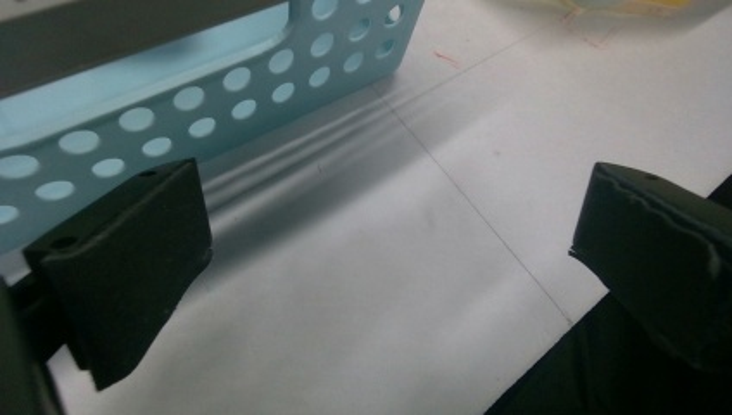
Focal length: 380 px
Q1. What's the distance from my viewpoint to the point at <694, 161>? I need it in cm.
A1. 17 cm

Q2. So how far away from us is the point at <0, 140> in this picture? I need it in cm.
A2. 9 cm

Q3. Depth reading at the point at <544, 236>? I need it in cm.
A3. 15 cm

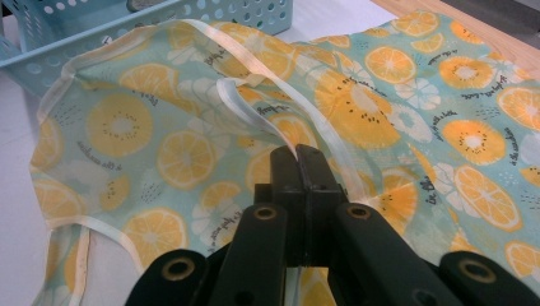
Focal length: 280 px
Q4. What's the distance from my viewpoint to the point at <121, 88>? I need it in cm.
A4. 17 cm

Q5. So how far away from us is the point at <192, 130> in this picture? I need it in cm.
A5. 18 cm

Q6. Depth reading at the point at <482, 58>? I need it in cm.
A6. 28 cm

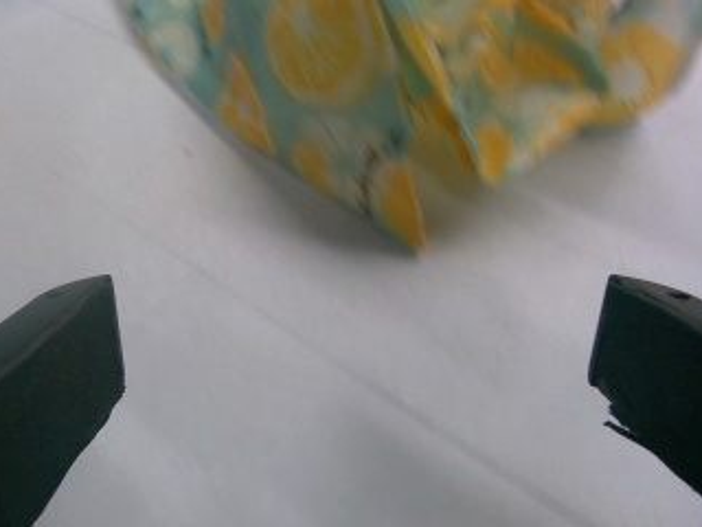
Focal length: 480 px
Q7. What's the distance from my viewpoint to the point at <88, 499>? I need it in cm.
A7. 13 cm

Q8. So how far away from us is the point at <240, 348> in this picture? I need it in cm.
A8. 16 cm

Q9. Depth reading at the point at <466, 339>? I need it in cm.
A9. 17 cm

